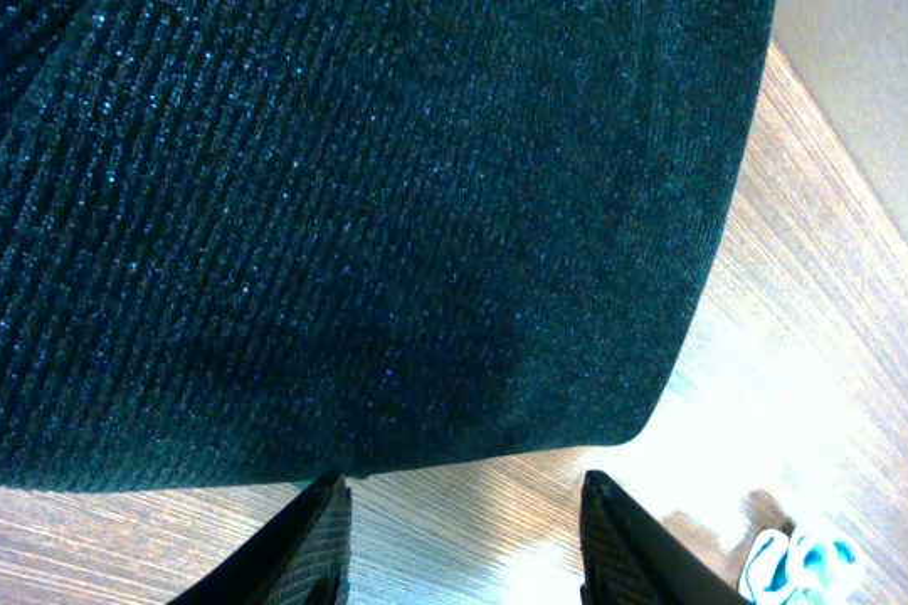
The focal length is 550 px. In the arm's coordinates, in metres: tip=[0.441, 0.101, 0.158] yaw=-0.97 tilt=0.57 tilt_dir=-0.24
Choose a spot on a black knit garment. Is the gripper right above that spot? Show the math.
Black knit garment: at (328, 220)
Spot straight below the gripper: (395, 432)
Gap right in the image ≈ -0.019 m
Gap up in the image ≈ 0.049 m
Image right, in the arm's axes = (cos(yaw), sin(yaw)) = (cos(-0.97), sin(-0.97)) = (0.565, -0.825)
Image up, in the arm's axes = (-sin(yaw), cos(yaw)) = (0.825, 0.565)
Move = gap right × image right + gap up × image up = -0.019 × (0.565, -0.825) + 0.049 × (0.825, 0.565) = (0.030, 0.043) m
Target = tip + move = (0.441, 0.101) + (0.030, 0.043) = (0.471, 0.144) m
Length of the move = √(0.030² + 0.043²) = 0.052 m
Lined up (within 0.02 m)? 0.052 ≥ 0.02, so no
